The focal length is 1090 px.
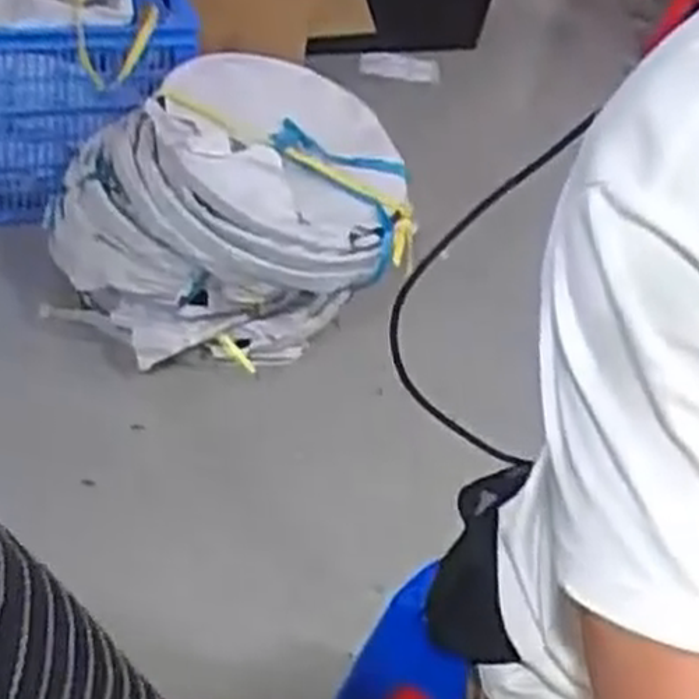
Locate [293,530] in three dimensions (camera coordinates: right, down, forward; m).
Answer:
(-0.082, 0.267, 1.593)

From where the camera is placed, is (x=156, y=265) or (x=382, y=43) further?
(x=382, y=43)

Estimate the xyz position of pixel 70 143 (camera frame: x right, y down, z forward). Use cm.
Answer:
(-49.2, -36.4, 189.5)

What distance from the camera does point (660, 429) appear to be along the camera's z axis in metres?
0.460

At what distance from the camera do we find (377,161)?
1821mm

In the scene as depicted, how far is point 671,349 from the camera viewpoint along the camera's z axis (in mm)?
453

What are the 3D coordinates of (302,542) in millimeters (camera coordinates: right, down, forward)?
(-69, 280, 1574)

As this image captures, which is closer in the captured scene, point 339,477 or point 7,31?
point 339,477

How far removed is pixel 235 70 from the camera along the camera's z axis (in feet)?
6.066

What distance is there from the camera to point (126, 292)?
1.714 meters

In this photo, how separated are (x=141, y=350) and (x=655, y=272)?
134.7 cm

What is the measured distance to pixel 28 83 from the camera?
6.156ft

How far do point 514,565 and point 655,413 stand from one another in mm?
329

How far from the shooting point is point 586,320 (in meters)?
0.480

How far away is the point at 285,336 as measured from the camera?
1.798m

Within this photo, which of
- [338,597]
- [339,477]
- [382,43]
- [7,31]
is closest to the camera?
[338,597]

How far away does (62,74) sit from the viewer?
1.885m

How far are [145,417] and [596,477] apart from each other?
1.268 metres

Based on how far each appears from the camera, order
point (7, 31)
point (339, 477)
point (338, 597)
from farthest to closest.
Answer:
point (7, 31)
point (339, 477)
point (338, 597)

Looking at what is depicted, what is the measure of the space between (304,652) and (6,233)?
91.0cm

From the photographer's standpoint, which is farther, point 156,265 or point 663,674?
point 156,265

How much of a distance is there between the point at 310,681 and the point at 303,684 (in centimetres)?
1.0

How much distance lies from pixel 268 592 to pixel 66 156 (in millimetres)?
877
